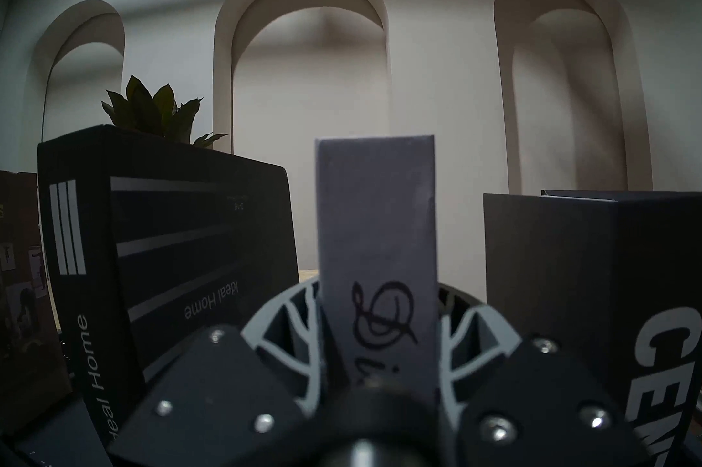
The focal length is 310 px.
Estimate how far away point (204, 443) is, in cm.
5.0
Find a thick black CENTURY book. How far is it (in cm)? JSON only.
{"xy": [168, 240], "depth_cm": 10.6}
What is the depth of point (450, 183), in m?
1.361
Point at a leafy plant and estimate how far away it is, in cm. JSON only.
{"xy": [157, 115], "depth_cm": 109.0}
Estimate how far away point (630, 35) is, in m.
1.418
